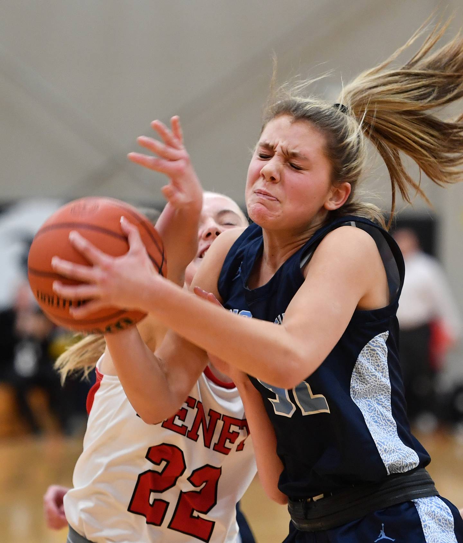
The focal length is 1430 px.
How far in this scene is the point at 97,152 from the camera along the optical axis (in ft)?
67.5

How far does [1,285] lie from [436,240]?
22.2 ft

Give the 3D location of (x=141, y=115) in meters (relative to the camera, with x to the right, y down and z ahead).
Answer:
(-1.31, -2.27, 20.86)

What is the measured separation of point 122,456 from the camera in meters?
4.96

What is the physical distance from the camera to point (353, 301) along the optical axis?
3684 mm

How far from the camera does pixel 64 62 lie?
20.4m

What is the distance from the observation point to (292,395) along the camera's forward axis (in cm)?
406

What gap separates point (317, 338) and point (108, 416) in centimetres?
188

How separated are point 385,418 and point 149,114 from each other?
17.1 metres

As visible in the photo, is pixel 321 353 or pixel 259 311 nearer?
pixel 321 353

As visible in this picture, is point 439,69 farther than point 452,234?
No

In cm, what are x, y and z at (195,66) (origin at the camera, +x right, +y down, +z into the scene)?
(-53, -305, 2120)

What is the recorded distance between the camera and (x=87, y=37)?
20531mm

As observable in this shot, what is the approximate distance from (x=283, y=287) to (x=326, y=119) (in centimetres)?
53

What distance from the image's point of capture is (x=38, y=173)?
20391 millimetres

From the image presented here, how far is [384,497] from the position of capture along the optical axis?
4.03 metres

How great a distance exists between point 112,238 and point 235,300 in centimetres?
94

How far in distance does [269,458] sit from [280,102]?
1.11 metres

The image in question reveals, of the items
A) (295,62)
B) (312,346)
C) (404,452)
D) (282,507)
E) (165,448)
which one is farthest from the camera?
(295,62)

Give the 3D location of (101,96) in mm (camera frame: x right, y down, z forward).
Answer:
(-1881, -2530, 20687)

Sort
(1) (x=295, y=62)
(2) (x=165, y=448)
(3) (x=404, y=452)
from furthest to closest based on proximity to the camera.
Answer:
(1) (x=295, y=62) → (2) (x=165, y=448) → (3) (x=404, y=452)

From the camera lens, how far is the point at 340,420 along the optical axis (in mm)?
3947

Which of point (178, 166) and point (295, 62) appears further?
point (295, 62)
